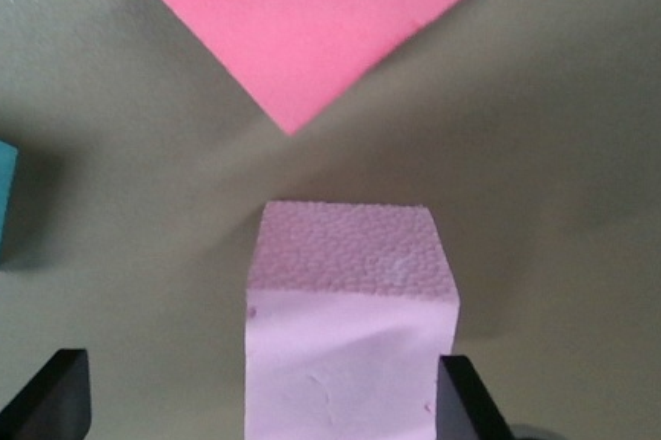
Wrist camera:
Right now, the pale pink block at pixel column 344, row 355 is 2.5 cm from the gripper tips.
